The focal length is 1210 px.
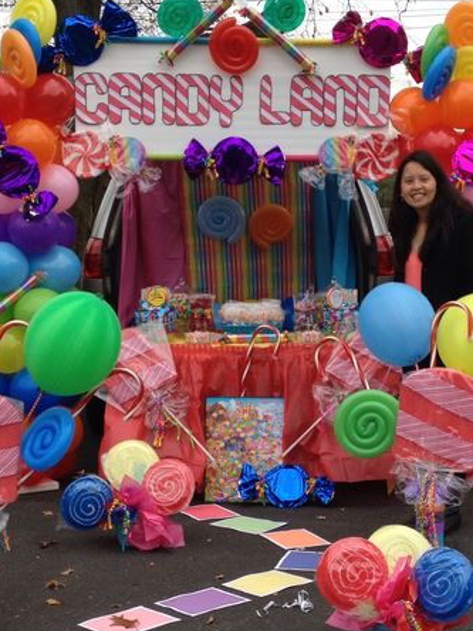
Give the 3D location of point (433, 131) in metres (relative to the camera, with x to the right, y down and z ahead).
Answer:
(1.13, -1.05, 7.08)

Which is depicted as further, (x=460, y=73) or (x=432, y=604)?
(x=460, y=73)

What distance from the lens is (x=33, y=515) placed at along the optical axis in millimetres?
6964

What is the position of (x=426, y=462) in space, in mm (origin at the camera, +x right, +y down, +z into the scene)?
(753, 579, 4744)

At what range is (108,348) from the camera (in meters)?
5.11

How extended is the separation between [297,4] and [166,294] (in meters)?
1.95

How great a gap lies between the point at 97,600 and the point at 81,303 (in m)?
1.31

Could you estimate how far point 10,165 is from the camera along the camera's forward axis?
22.4 ft

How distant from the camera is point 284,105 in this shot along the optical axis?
7.24 m

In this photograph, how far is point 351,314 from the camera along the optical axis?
7.71 metres

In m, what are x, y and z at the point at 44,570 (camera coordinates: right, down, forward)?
(-0.92, 1.22, 5.74)

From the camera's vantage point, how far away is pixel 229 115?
725 centimetres

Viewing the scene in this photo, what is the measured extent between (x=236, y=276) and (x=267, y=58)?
5.54 ft

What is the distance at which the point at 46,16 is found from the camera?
23.6ft

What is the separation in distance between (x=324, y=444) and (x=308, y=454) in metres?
0.12

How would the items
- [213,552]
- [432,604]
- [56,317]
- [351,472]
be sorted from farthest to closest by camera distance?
[351,472]
[213,552]
[56,317]
[432,604]

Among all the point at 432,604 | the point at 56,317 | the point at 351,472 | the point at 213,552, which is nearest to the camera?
the point at 432,604

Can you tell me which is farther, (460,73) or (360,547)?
(460,73)

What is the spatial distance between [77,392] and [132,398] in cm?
177

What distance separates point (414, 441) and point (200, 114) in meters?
3.14

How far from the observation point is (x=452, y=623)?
423 centimetres

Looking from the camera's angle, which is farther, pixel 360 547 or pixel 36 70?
pixel 36 70

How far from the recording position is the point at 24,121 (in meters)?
7.23
